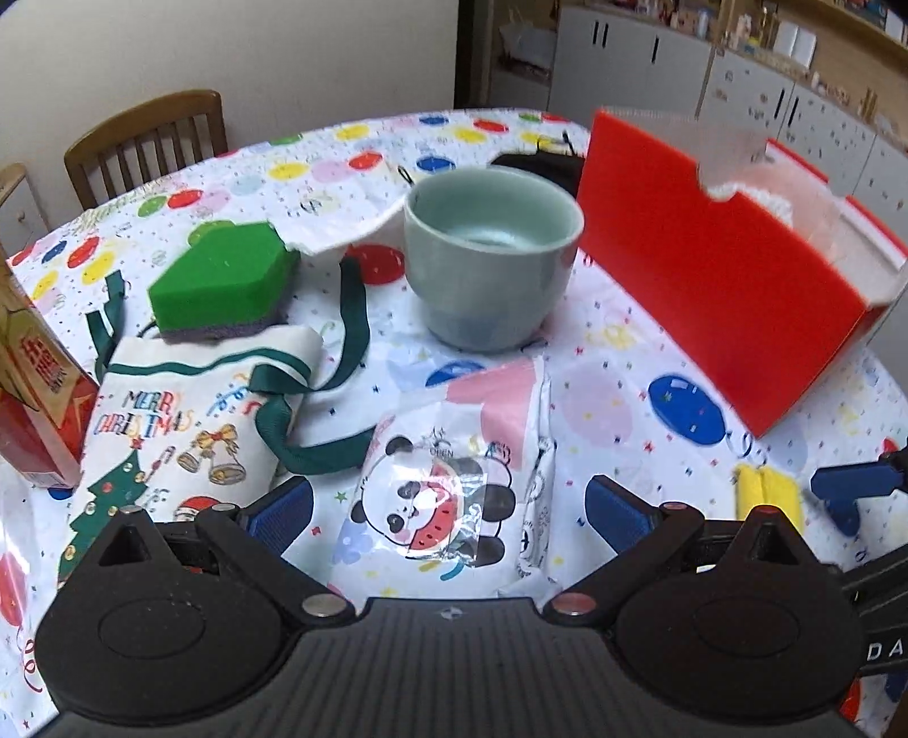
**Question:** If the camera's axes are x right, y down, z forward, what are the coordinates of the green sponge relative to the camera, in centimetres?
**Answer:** (-10.4, -4.2, 17.8)

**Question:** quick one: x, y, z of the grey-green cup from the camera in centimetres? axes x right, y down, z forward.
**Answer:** (1.0, -4.2, 17.2)

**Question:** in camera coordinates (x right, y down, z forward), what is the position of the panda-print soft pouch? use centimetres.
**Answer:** (0.1, 4.2, 14.2)

